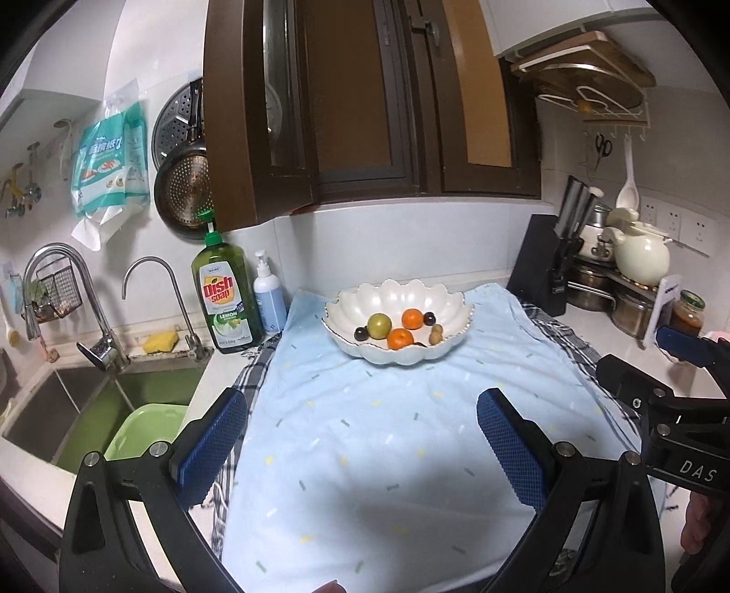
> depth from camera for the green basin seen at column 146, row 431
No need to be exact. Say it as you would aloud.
five hundred twenty-seven millimetres
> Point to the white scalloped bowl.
column 396, row 296
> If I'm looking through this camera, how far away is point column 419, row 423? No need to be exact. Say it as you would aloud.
three hundred fifty-two millimetres
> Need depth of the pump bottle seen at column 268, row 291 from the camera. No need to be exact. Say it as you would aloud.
five hundred fifty-three millimetres
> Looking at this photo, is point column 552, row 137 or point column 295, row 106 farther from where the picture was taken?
point column 552, row 137
